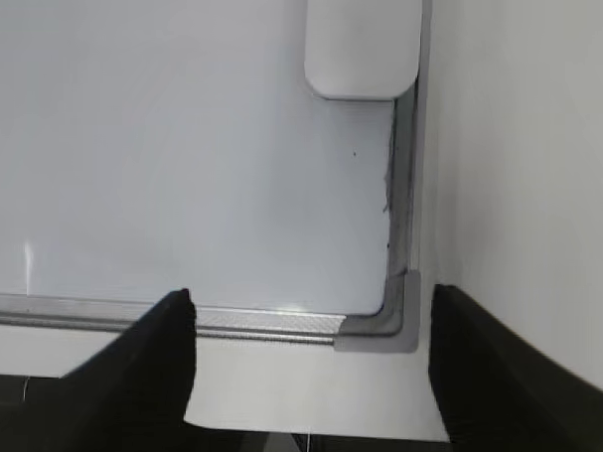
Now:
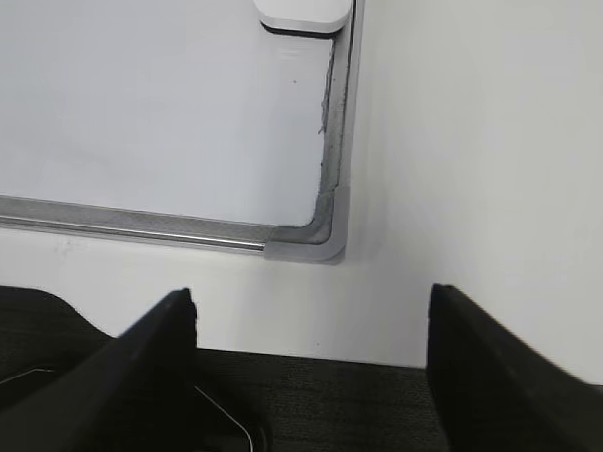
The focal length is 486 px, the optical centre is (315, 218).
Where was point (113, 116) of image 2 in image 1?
[171, 206]
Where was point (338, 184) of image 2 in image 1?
[407, 268]
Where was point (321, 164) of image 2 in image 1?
[387, 246]
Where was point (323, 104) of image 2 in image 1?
[386, 178]
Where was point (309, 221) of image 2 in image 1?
[378, 308]
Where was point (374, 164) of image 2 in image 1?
[444, 240]
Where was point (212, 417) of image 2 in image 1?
hidden
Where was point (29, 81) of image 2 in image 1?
[81, 173]
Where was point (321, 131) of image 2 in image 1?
[386, 209]
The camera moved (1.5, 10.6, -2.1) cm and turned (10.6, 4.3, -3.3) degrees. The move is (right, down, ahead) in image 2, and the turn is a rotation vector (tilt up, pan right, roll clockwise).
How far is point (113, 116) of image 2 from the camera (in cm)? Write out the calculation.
Match in image 1: (171, 206)
Lens distortion: small
Without the rotation = (171, 206) rotated by (-10.6, -4.3, 3.3) degrees = (127, 288)
Parallax in y = 288 - 116 = 172 px
Pixels from centre = 288 - 218 = 70 px
Depth = (focal length × move down - pixels from centre × move ahead) / parallax = (486 × 10.6 - 70 × (-2.1)) / 172 = (5151.6 - (-147)) / 172 = 5298.6 / 172 = 30.8 cm
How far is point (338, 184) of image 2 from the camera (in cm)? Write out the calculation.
Match in image 1: (407, 268)
Lens distortion: small
Without the rotation = (407, 268) rotated by (-10.6, -4.3, 3.3) degrees = (367, 365)
Parallax in y = 365 - 184 = 181 px
Pixels from centre = 365 - 218 = 147 px
Depth = (focal length × move down - pixels from centre × move ahead) / parallax = (486 × 10.6 - 147 × (-2.1)) / 181 = (5151.6 - (-308.7)) / 181 = 5460.3 / 181 = 30.2 cm
